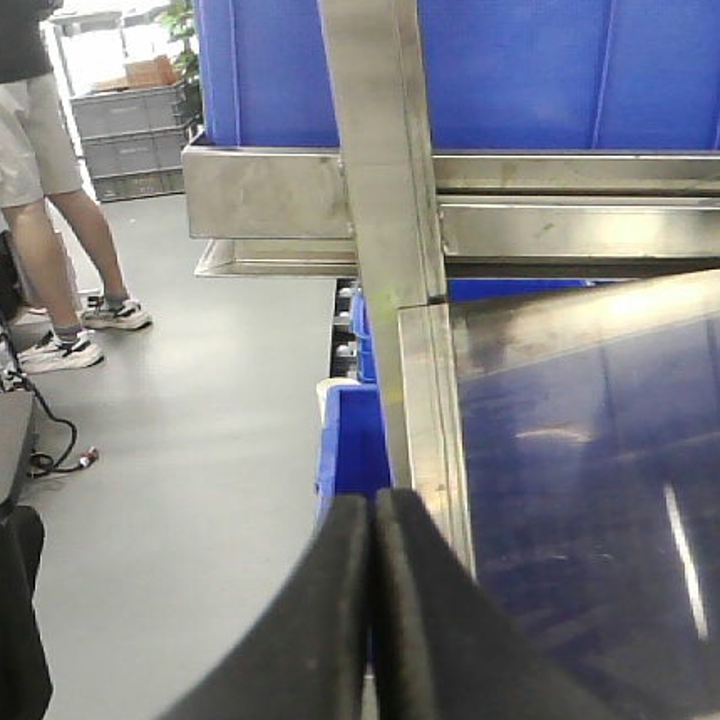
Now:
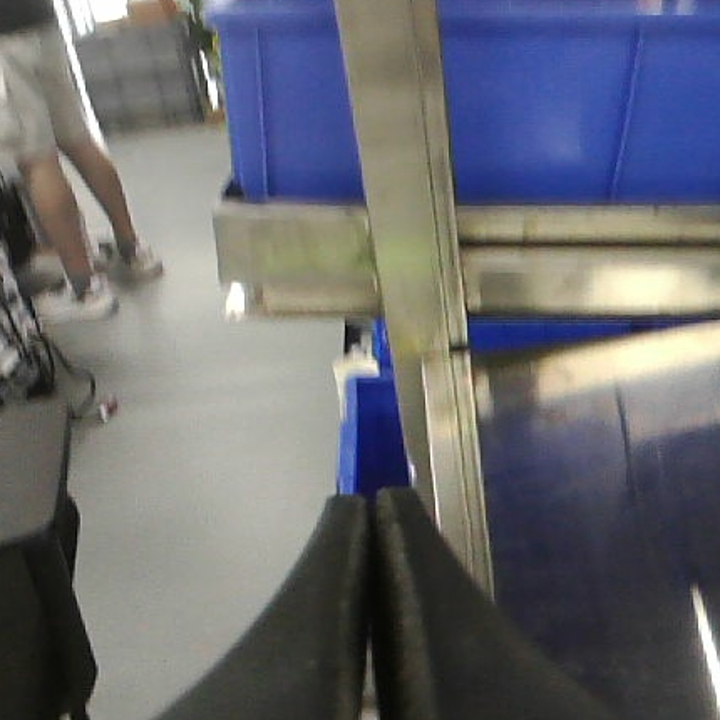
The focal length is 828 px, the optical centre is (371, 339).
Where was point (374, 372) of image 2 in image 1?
[358, 386]
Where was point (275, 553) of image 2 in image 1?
[257, 593]
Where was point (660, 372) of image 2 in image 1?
[647, 306]
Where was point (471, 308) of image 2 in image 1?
[449, 256]
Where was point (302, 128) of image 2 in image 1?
[275, 80]
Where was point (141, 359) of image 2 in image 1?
[125, 406]
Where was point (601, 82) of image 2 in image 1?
[578, 29]
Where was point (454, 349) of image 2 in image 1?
[432, 300]
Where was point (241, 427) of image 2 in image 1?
[226, 470]
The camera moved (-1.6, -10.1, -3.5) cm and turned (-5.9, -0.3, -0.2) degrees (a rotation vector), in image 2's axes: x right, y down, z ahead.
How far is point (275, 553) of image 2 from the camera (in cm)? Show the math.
In image 1: (257, 593)
Lens distortion: small
Without the rotation = (257, 593) rotated by (5.9, 0.3, 0.2) degrees = (264, 502)
Shift in y = 502 - 553 = -51 px
Pixels from centre = 502 - 339 = 163 px
Depth = (focal length * move down - pixels from centre * move ahead) / shift = (828 * (-10.1) - 163 * (-3.5)) / (-51) = (-8362.8 - (-570.5)) / (-51) = -7792.3 / (-51) = 152.8 cm
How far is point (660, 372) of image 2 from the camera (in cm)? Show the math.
In image 1: (647, 306)
Lens distortion: small
Without the rotation = (647, 306) rotated by (5.9, 0.3, 0.2) degrees = (655, 221)
Shift in y = 221 - 372 = -151 px
Pixels from centre = 221 - 339 = -118 px
Depth = (focal length * move down - pixels from centre * move ahead) / shift = (828 * (-10.1) - (-118) * (-3.5)) / (-151) = (-8362.8 - 413) / (-151) = -8775.8 / (-151) = 58.1 cm
